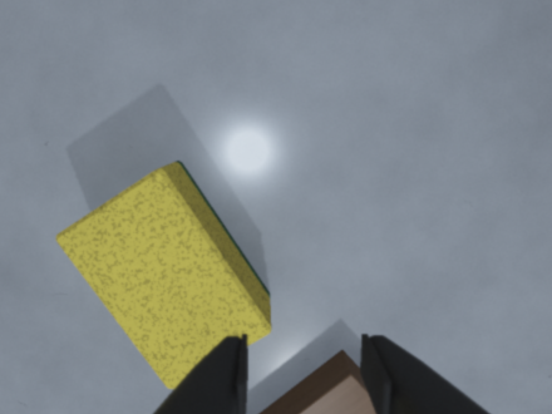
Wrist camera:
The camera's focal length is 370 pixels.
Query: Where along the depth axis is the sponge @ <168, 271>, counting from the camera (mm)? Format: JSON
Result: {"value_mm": 175}
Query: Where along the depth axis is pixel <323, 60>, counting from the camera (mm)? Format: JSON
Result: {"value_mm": 195}
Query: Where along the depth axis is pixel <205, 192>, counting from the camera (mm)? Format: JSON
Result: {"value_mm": 208}
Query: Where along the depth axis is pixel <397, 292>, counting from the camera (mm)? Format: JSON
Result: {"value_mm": 225}
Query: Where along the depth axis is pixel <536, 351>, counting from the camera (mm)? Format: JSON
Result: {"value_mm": 236}
